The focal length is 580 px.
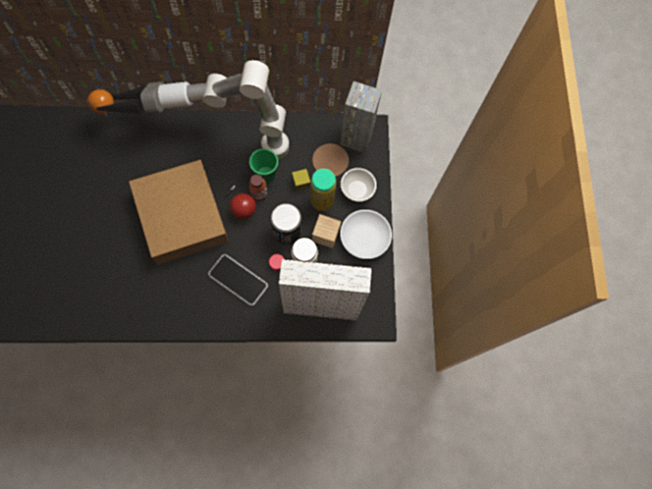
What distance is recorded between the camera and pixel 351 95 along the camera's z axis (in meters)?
1.418

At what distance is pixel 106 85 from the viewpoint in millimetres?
2028

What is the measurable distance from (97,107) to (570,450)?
1.919 metres

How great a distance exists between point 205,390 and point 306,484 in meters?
0.487

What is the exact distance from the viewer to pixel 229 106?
7.055ft

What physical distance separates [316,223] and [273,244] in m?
0.132

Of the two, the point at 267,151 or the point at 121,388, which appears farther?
the point at 121,388

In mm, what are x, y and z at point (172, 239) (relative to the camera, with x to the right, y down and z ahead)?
(-379, -13, 1442)

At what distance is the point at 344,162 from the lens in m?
1.593

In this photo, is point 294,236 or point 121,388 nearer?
point 294,236

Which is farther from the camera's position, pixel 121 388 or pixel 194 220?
pixel 121 388

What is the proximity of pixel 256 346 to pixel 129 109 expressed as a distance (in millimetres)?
1019

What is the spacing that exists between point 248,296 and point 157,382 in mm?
835

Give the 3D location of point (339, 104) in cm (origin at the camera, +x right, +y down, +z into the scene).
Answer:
(4.9, -51.4, 213.3)

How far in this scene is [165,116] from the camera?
1620mm

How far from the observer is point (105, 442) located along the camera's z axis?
2026mm

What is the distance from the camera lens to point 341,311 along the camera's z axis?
1.381 meters

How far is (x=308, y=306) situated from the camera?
136.2 cm

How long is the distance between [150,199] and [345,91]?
0.882 metres

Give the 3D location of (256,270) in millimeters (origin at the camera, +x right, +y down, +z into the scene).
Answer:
(-178, 67, 1495)

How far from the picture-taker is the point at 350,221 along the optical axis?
152.3 centimetres
